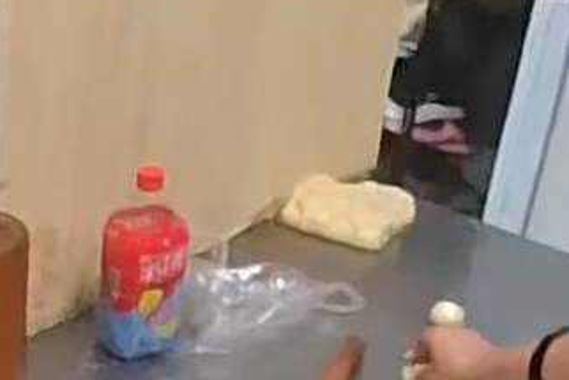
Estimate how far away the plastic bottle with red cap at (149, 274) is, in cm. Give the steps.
Opposite edges: (151, 164), (138, 359)
Actual size: about 22.0 cm
Apparent size = sqrt((151 - 138)^2 + (359 - 164)^2) = 195 px
Focal length: about 1180 px
Depth = focal length * actual size / apparent size = 1180 * 22.0 / 195 = 133.1 cm
